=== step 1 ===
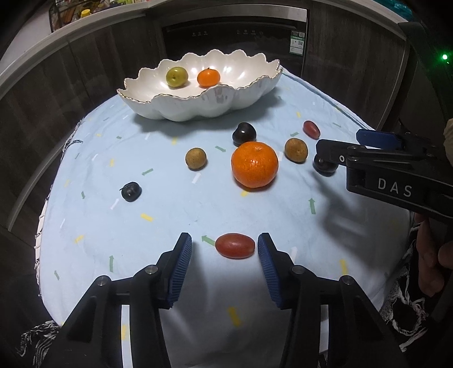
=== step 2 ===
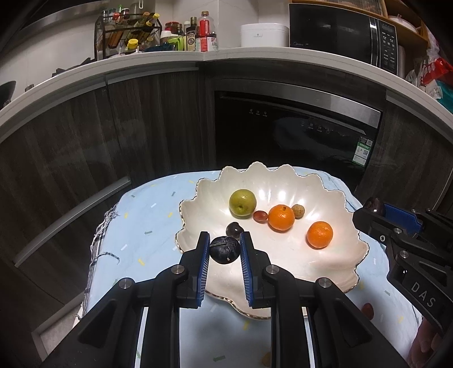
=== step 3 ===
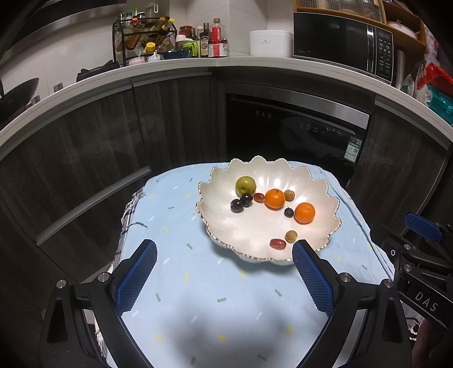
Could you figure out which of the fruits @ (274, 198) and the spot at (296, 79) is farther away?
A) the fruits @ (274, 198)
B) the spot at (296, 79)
B
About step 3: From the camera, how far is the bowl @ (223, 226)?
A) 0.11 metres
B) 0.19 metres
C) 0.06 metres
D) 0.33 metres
D
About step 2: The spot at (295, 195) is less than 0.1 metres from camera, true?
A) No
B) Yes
A
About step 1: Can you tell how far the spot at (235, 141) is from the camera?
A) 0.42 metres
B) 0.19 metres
B
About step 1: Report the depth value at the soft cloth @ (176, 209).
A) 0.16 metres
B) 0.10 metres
A
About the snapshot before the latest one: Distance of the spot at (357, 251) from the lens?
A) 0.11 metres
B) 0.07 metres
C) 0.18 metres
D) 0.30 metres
C
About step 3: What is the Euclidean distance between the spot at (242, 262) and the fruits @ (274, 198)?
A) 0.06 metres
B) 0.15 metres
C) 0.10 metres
B
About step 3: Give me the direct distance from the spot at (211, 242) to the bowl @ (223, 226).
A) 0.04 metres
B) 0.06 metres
A
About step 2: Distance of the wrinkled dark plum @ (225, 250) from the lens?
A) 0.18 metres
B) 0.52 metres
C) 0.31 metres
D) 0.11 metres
D
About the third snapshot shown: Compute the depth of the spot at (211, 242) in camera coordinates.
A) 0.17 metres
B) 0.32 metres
B
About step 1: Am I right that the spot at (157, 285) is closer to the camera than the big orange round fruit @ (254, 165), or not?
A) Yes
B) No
A
